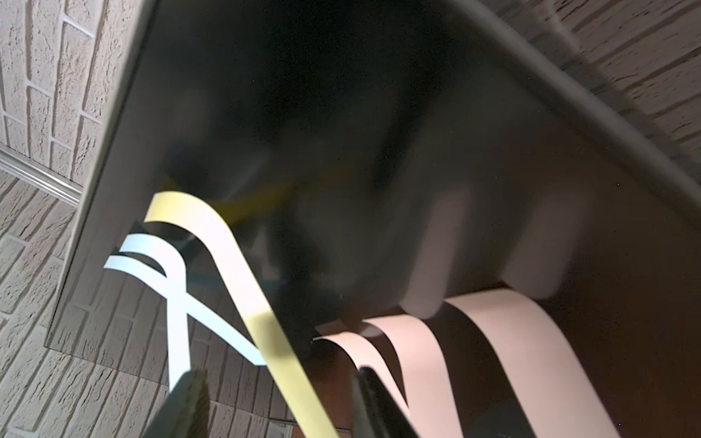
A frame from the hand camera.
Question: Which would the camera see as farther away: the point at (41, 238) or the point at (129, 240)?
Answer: The point at (41, 238)

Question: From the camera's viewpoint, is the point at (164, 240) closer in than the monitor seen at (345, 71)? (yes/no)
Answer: No

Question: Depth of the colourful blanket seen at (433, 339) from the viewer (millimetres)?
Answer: No colourful blanket visible

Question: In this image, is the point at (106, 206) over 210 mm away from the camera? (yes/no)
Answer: No

